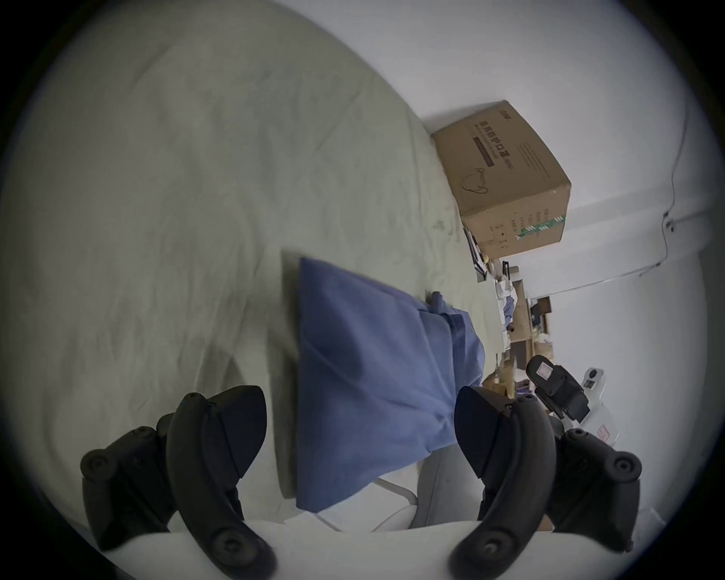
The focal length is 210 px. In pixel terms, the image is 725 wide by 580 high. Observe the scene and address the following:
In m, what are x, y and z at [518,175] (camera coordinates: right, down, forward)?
(0.603, -0.450, 0.609)

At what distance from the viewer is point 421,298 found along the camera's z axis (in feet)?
0.96

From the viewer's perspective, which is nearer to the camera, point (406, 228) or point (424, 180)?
point (406, 228)

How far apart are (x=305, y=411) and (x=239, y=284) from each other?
0.09 meters

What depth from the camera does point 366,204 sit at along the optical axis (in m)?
0.24

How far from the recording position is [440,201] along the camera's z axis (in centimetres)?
52.9

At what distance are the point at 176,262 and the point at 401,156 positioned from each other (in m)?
0.44

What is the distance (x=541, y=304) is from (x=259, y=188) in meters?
3.31

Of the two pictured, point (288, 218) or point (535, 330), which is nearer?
point (288, 218)

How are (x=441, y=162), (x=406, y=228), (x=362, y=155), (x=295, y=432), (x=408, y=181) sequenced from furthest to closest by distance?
1. (x=441, y=162)
2. (x=408, y=181)
3. (x=406, y=228)
4. (x=362, y=155)
5. (x=295, y=432)

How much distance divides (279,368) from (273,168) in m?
0.15

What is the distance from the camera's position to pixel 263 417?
3.28 inches

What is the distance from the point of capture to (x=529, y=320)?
1456 millimetres

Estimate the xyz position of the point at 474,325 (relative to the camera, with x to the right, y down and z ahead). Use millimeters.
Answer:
(311, 97, 542)

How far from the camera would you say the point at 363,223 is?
0.22 m

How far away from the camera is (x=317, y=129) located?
20.0 cm

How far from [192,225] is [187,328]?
5.9 cm

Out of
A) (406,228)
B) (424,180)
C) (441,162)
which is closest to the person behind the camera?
(406,228)

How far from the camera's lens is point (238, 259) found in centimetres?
11.5

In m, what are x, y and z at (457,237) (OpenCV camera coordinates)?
(0.281, -0.159, 0.584)

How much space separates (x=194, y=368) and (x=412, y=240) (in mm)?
305

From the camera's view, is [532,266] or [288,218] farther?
[532,266]

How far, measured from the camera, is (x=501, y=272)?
1308mm
